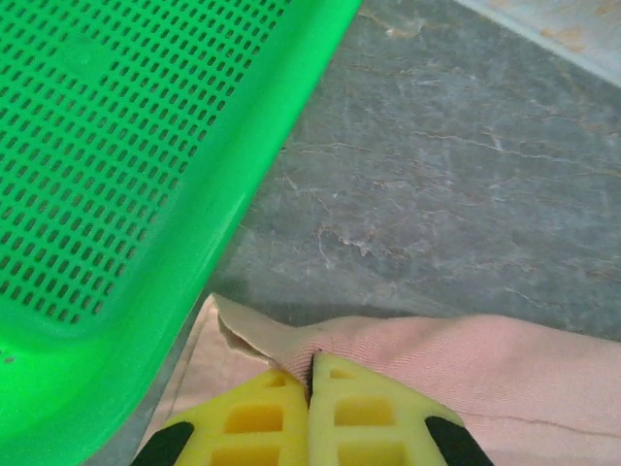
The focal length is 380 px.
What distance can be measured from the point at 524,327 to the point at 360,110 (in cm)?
19.1

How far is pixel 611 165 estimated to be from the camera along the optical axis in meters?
0.308

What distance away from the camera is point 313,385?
2.98 inches

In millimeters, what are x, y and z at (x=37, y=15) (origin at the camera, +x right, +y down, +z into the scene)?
(-160, -131, 226)

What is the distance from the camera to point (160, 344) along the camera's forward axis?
128 mm

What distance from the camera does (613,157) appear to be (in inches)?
12.20

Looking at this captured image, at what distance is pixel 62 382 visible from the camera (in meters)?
0.173

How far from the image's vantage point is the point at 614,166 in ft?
1.013

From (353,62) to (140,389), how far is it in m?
0.245

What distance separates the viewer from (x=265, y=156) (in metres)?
0.145

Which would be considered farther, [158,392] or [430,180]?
[430,180]

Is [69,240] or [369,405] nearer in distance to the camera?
[369,405]

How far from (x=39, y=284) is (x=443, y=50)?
0.315 meters

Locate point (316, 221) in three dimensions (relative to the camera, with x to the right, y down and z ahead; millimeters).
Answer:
(7, -8, 249)

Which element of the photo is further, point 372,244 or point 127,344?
point 372,244

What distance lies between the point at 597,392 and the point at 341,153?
0.245 m

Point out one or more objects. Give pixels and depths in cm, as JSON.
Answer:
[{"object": "basket", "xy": [116, 146], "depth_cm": 22.7}, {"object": "table", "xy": [466, 165], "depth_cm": 27.9}]

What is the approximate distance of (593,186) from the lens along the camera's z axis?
0.301 meters
